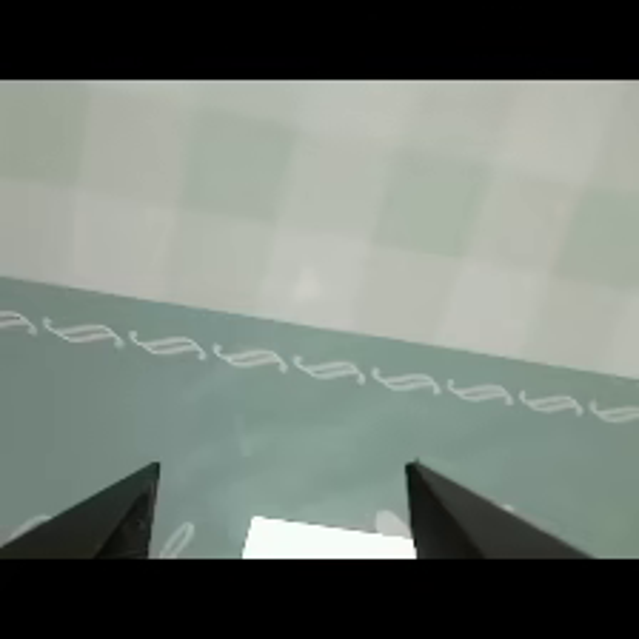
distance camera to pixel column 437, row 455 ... 0.306 m
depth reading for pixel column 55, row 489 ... 0.287 m
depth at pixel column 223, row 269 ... 0.266 m
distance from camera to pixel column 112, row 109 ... 0.243 m
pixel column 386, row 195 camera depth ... 0.262 m
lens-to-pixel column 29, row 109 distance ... 0.240 m
